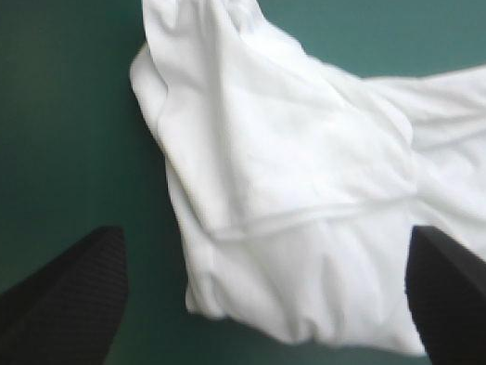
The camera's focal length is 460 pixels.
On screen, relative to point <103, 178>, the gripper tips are lower.
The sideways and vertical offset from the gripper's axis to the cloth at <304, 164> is 1 inch to the right and 2 inches down.
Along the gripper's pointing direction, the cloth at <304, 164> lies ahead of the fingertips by 7 inches.
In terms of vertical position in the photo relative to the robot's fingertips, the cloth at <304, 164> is further up.
